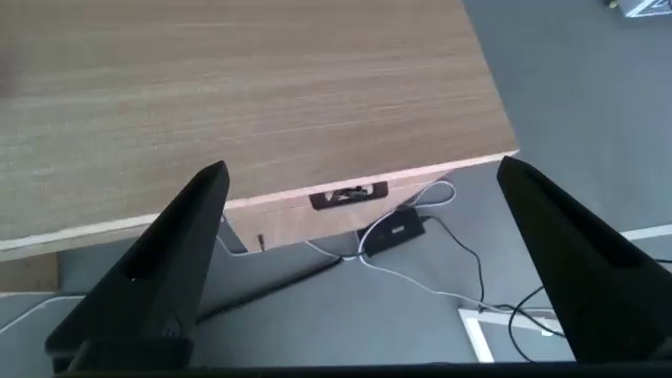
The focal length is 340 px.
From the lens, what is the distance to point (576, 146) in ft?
4.638

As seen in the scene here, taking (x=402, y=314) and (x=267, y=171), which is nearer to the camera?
(x=267, y=171)

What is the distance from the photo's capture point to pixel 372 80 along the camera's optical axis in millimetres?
401

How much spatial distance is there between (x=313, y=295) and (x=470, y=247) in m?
0.573

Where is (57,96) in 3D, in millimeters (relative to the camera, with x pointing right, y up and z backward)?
(-270, 88, -330)

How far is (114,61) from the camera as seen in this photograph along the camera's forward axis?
13.71 inches

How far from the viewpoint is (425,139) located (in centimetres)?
39.6

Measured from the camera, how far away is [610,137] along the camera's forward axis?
146.3 centimetres

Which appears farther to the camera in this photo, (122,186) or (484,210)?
(484,210)

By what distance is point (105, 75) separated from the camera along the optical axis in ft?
1.127

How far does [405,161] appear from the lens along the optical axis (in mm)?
385

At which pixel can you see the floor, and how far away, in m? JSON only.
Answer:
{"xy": [420, 242], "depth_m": 1.153}

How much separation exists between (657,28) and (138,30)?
2315 mm

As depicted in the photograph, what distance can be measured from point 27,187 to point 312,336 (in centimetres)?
86.8

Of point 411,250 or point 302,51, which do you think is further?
point 411,250

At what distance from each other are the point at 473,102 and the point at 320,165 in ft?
0.691

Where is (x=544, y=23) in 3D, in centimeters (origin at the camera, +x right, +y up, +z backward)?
(95.8, 73.7, -152.5)

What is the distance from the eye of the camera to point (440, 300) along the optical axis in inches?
43.83
